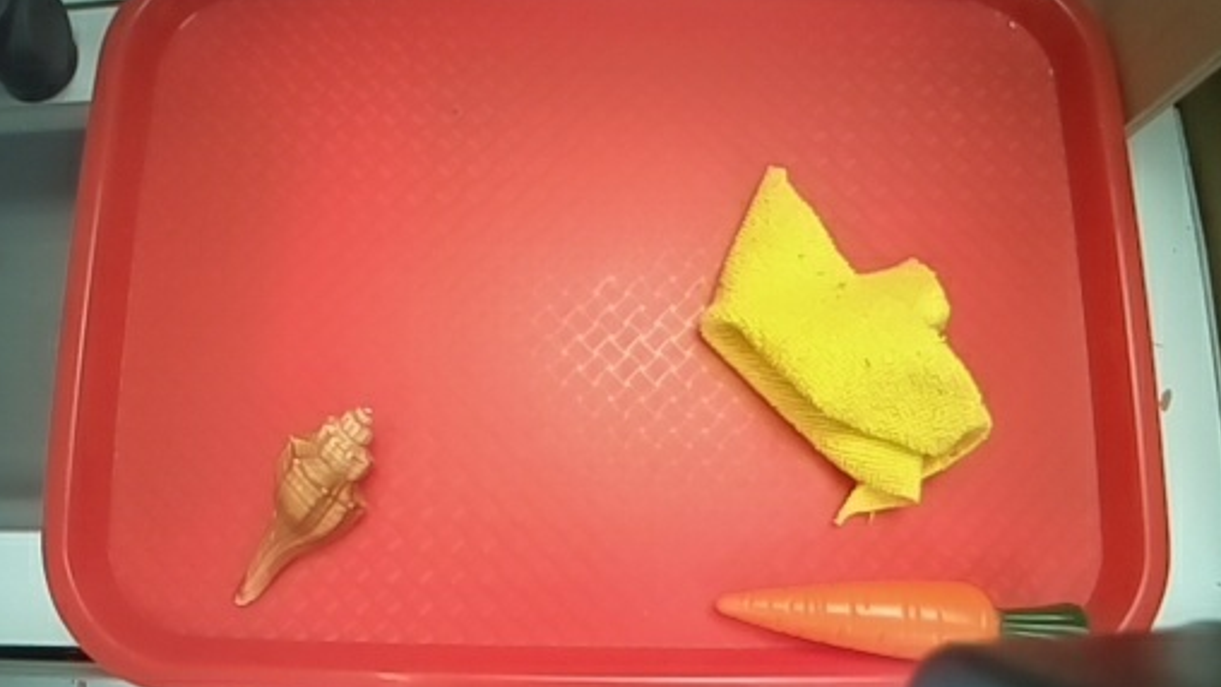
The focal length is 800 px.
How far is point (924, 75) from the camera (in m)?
0.333
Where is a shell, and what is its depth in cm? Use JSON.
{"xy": [311, 500], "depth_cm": 28.2}
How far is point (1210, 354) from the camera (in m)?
0.339
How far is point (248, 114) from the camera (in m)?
0.325
